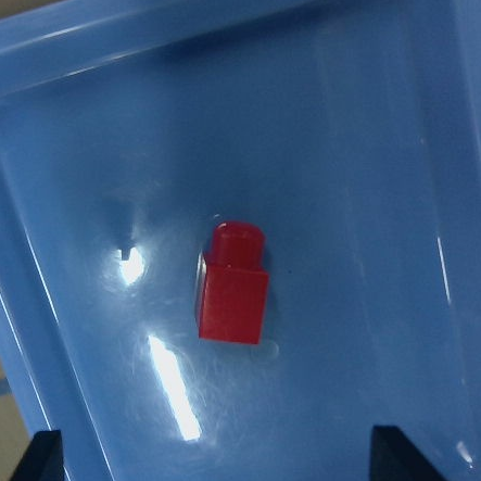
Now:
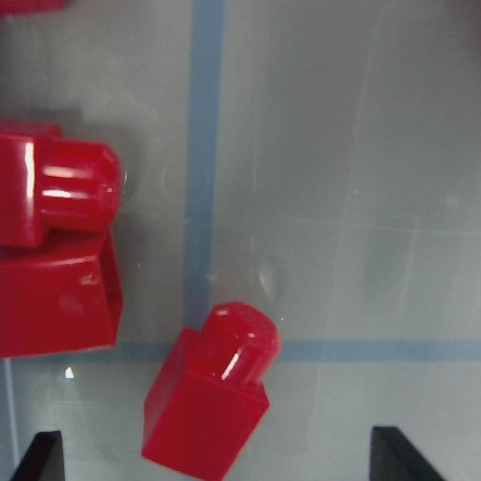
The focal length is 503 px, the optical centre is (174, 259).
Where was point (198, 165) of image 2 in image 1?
out of view
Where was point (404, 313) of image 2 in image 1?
out of view
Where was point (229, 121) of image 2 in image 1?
out of view
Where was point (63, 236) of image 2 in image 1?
out of view
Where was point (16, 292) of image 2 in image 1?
out of view
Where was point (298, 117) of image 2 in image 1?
out of view
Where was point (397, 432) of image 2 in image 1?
on the gripper
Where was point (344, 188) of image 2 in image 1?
out of view
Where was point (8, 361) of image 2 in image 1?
out of view
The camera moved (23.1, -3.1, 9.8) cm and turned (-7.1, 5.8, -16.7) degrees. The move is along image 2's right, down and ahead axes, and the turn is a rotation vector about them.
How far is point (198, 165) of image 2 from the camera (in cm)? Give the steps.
Match in image 1: out of view, so can't triangulate
Depth by eye ≈ 16.9 cm
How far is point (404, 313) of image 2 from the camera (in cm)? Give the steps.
Match in image 1: out of view, so can't triangulate
Depth by eye ≈ 19.3 cm
